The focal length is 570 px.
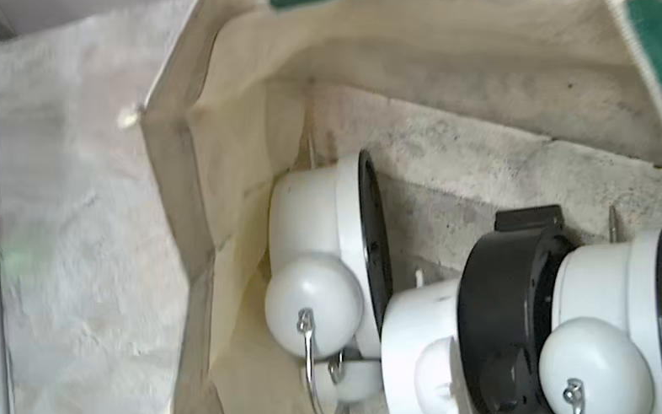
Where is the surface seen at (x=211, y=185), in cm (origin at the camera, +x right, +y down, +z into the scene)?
(-5.3, -1.0, 26.5)

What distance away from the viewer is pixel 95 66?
0.58m

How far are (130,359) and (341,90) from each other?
217 mm

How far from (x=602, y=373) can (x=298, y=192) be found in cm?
17.4

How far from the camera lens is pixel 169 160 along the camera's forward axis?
0.23 metres

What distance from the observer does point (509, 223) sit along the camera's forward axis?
335 mm

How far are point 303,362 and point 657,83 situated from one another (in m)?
0.24

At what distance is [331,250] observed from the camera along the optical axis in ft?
1.00

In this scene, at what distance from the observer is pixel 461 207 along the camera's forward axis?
0.38 meters

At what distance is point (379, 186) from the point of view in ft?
1.32

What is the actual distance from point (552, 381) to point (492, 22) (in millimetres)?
156

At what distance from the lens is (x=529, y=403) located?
27.2 centimetres

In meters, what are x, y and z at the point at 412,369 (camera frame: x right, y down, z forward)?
(0.042, 0.073, 0.292)

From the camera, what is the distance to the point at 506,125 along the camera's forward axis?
0.36m

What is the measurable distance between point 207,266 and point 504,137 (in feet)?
0.68

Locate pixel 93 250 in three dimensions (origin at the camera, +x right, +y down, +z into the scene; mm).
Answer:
(-176, 27, 455)

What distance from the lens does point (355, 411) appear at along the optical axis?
36.5cm
